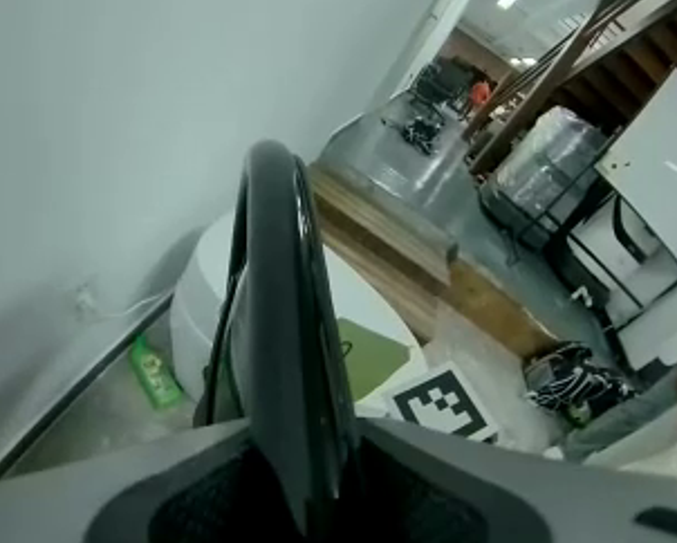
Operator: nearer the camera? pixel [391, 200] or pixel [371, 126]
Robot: pixel [391, 200]
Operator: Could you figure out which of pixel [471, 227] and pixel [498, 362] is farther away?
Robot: pixel [471, 227]
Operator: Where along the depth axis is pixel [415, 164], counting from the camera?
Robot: 2.78 meters
